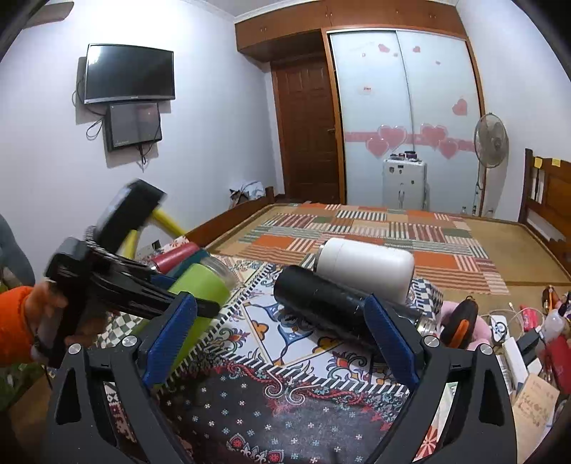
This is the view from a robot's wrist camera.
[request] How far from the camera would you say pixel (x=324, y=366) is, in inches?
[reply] I'd say 8.3 in.
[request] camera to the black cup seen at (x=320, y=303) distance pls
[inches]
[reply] It's about 9.6 in away.
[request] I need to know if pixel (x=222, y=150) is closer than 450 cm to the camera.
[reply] yes
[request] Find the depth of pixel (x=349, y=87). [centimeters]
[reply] 169.3 cm or so.
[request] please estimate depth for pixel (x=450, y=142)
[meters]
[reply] It's 1.452 m away.
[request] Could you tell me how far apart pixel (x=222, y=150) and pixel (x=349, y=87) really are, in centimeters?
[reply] Roughly 139.6 cm.
